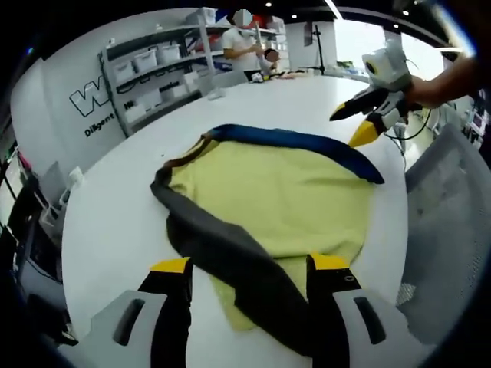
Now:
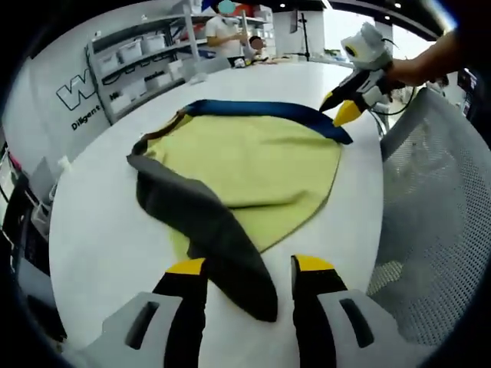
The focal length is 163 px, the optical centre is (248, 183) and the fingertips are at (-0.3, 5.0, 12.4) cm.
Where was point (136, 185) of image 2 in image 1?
[166, 224]
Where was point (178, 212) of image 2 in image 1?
[221, 263]
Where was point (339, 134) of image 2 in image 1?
[372, 174]
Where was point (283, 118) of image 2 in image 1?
[314, 152]
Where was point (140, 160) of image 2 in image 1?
[168, 196]
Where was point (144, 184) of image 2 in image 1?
[180, 230]
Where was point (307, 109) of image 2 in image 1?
[338, 143]
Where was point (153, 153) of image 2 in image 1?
[182, 187]
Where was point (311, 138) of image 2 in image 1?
[345, 178]
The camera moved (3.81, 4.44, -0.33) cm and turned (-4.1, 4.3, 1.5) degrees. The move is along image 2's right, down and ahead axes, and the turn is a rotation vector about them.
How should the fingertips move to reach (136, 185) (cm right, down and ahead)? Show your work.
In image 1: (166, 224)
Lens distortion: too large to triangulate
Depth by eye ≈ 21.1 cm
Right of the camera ≈ -17.4 cm
Down from the camera ≈ 0.4 cm
From the fingertips = (right, down, depth) − fingertips = (-17.4, 0.4, 21.1) − (-0.3, 5.0, 12.4) = (-17.1, -4.6, 8.7) cm
Between the fingers? no
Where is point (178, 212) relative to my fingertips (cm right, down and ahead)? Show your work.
In image 1: (221, 263)
Lens distortion: too large to triangulate
Depth by eye ≈ 17.1 cm
Right of the camera ≈ -7.9 cm
Down from the camera ≈ 3.4 cm
From the fingertips = (right, down, depth) − fingertips = (-7.9, 3.4, 17.1) − (-0.3, 5.0, 12.4) = (-7.6, -1.6, 4.7) cm
Between the fingers? no
